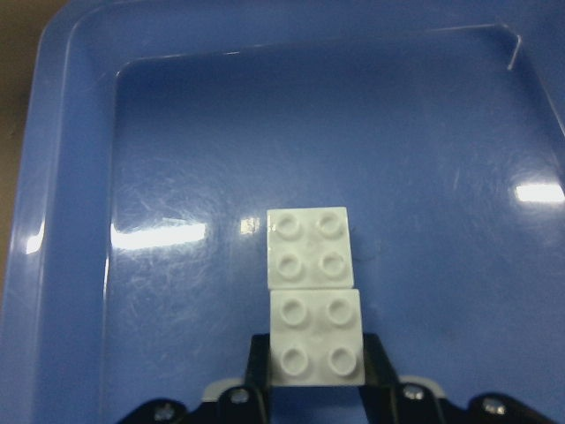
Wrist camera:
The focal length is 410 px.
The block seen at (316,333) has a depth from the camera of 144 mm.
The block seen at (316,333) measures 32 mm across.
